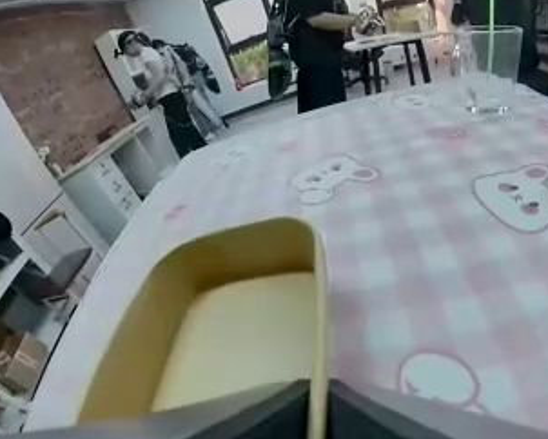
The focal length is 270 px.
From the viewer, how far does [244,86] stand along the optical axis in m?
4.868

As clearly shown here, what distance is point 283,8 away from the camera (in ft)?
5.249

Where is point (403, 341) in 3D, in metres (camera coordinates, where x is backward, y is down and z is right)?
(-0.147, 0.076, 0.079)

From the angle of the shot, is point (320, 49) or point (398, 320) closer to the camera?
point (398, 320)

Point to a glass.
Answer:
(489, 69)

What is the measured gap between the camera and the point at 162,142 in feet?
11.736

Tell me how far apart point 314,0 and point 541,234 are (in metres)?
1.964

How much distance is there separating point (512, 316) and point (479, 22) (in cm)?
216.0

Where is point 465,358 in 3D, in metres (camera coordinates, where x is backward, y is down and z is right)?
(-0.120, 0.078, 0.106)

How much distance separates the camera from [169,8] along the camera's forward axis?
13.294ft

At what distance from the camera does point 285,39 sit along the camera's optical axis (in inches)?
67.83

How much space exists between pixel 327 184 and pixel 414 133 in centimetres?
15.5

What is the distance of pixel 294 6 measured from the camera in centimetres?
155.3

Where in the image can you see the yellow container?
(220, 331)

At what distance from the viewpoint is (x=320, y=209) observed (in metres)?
0.297

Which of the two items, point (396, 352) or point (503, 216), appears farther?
point (503, 216)

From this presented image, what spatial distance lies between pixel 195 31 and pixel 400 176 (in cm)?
538.4

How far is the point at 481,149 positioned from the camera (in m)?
0.259

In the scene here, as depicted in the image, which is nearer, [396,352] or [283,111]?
[396,352]
